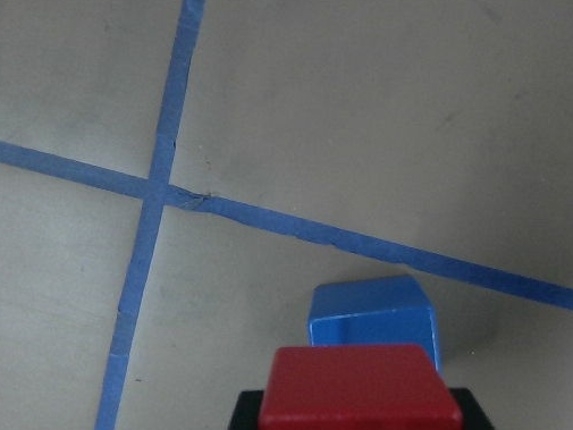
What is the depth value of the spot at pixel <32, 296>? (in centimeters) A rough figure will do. 27 cm.
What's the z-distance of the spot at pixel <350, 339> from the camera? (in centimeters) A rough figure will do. 20 cm.
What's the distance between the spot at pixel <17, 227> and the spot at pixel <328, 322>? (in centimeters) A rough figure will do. 16 cm.
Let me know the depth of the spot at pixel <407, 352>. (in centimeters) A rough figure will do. 17 cm.
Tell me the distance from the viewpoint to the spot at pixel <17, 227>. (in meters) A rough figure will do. 0.26 m.
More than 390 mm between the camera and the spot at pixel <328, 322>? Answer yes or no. No.
